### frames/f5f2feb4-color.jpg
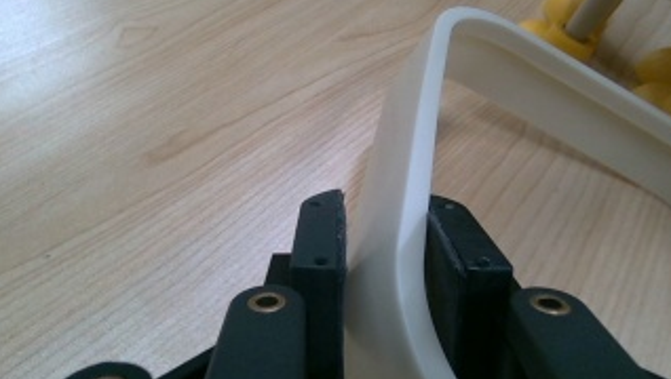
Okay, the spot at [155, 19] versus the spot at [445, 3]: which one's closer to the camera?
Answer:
the spot at [155, 19]
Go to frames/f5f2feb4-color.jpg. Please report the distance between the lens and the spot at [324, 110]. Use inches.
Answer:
about 8 inches
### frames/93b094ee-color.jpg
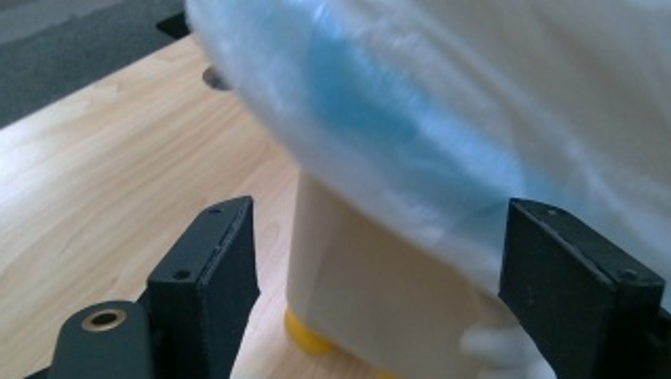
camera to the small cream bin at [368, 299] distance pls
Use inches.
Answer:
about 8 inches
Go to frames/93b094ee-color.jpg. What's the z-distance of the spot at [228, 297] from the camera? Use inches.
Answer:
about 3 inches
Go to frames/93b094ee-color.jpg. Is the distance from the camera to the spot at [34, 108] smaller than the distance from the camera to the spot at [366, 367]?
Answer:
no
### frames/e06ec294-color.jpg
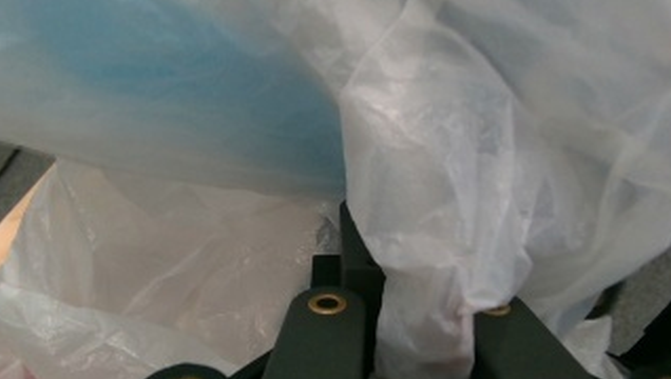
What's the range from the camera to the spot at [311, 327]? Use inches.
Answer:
about 3 inches
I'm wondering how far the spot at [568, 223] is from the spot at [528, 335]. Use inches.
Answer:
about 1 inch
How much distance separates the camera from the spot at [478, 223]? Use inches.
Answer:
about 3 inches
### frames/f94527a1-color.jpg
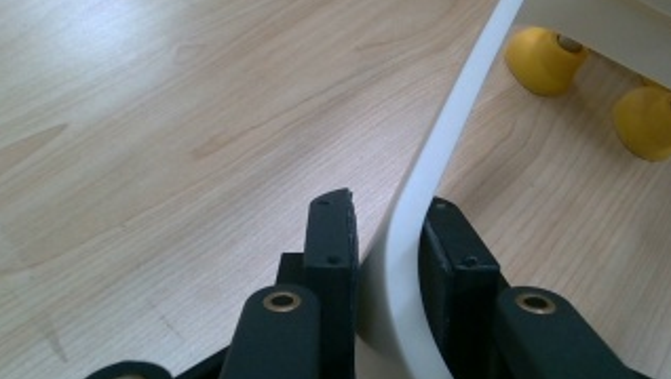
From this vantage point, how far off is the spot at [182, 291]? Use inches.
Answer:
about 7 inches
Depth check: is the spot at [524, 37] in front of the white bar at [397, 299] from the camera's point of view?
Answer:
no
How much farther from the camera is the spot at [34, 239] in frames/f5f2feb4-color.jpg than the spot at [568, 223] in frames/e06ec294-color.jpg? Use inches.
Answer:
2 inches
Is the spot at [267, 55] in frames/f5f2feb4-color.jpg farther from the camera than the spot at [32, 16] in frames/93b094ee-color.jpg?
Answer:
no
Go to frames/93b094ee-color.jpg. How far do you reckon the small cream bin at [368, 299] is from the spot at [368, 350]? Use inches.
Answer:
about 2 inches
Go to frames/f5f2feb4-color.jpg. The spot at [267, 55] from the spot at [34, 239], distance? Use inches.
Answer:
about 5 inches
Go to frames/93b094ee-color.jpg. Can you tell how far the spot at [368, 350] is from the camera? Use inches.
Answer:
about 10 inches
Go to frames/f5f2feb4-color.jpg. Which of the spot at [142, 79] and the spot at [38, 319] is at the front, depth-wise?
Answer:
the spot at [38, 319]
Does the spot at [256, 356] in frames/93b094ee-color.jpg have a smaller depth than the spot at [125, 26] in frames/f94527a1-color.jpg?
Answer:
no
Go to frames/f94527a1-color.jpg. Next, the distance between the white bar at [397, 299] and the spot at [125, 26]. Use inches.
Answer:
about 10 inches
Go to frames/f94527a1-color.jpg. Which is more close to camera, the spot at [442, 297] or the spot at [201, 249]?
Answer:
the spot at [442, 297]
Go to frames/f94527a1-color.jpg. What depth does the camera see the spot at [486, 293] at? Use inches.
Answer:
about 3 inches
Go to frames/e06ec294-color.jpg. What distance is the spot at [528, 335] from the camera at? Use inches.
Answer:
about 3 inches
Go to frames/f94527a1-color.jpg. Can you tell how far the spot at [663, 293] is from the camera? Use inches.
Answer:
about 9 inches
